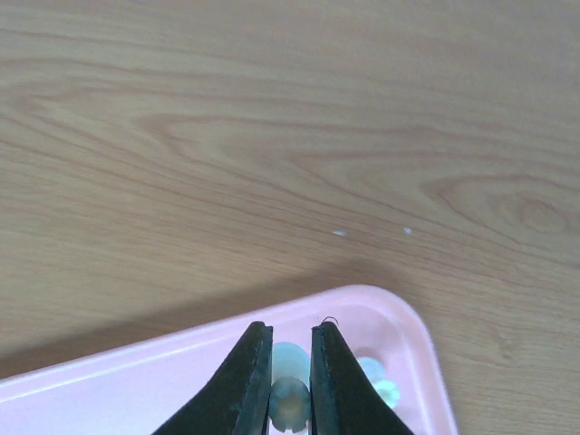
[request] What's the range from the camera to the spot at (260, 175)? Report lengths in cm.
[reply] 17.5
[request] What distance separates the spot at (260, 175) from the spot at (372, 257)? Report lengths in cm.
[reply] 6.9
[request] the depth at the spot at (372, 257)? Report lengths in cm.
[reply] 17.6
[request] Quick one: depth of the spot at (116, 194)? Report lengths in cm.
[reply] 16.5
